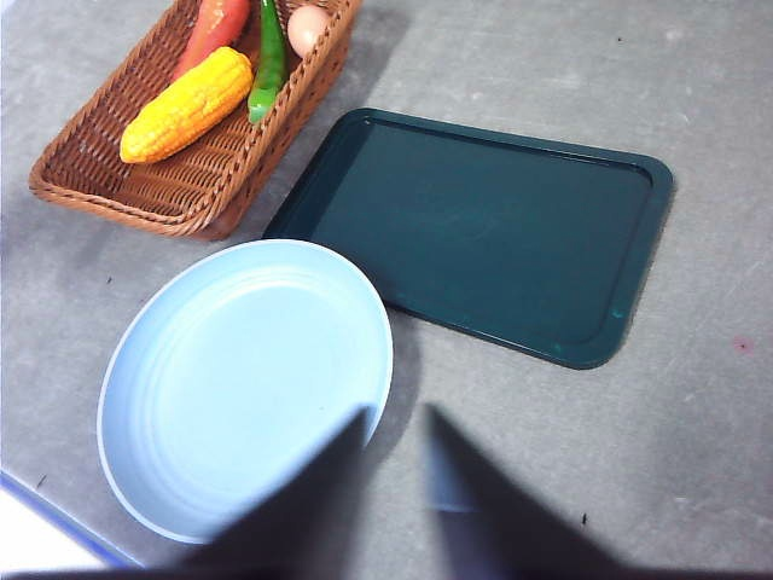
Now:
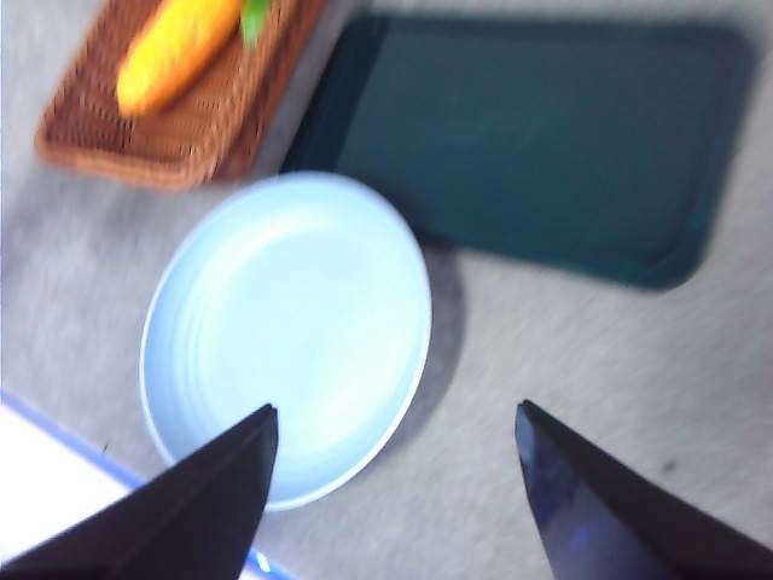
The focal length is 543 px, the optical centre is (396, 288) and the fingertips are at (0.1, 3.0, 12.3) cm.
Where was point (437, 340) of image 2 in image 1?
[393, 396]
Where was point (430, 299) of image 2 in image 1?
[392, 357]
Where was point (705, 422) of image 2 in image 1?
[613, 483]
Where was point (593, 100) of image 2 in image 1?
[541, 208]
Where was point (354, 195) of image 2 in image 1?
[331, 260]
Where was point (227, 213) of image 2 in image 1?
[209, 266]
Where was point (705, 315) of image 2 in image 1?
[619, 392]
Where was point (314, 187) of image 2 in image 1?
[296, 250]
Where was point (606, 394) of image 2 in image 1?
[535, 454]
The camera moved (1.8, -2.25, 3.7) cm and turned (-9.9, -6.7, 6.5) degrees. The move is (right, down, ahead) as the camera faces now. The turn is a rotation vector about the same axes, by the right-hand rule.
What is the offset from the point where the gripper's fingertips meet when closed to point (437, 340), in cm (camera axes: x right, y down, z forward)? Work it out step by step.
Same point in image 1: (393, 396)
Lens distortion: small
Without the rotation = (393, 396) rotated by (9.9, 6.7, -6.5) degrees = (463, 297)
Parallax in y = 297 − 340 = -43 px
Pixels from centre = 297 − 288 = 9 px
Depth = (focal length × move down − pixels from centre × move ahead) ÷ parallax = (543 × (-2.25) − 9 × 3.7) ÷ (-43) = (-1221.75 − 33.3) ÷ (-43) = -1255.05 ÷ (-43) = 29.2 cm
Right of the camera = (x − centre x) × depth ÷ focal length = (437 − 396) × 29.2 ÷ 543 = 2.2 cm
Down from the camera = (y − centre y) × depth ÷ focal length = (340 − 288) × 29.2 ÷ 543 = 2.8 cm
Offset = (right, down, depth) − fingertips = (2.2, 2.8, 29.2) − (0.1, 3.0, 12.3) = (2.1, -0.2, 16.9) cm
Between the fingers? no
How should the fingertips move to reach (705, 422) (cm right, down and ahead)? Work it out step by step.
Same point in image 1: (613, 483)
Lens distortion: small
Without the rotation = (613, 483) rotated by (9.9, 6.7, -6.5) degrees = (695, 361)
Parallax in y = 361 − 422 = -61 px
Pixels from centre = 361 − 288 = 73 px
Depth = (focal length × move down − pixels from centre × move ahead) ÷ parallax = (543 × (-2.25) − 73 × 3.7) ÷ (-61) = (-1221.75 − 270.1) ÷ (-61) = -1491.85 ÷ (-61) = 24.5 cm
Right of the camera = (x − centre x) × depth ÷ focal length = (705 − 396) × 24.5 ÷ 543 = 13.9 cm
Down from the camera = (y − centre y) × depth ÷ focal length = (422 − 288) × 24.5 ÷ 543 = 6.0 cm
Offset = (right, down, depth) − fingertips = (13.9, 6.0, 24.5) − (0.1, 3.0, 12.3) = (13.8, 3.0, 12.2) cm
Between the fingers? no
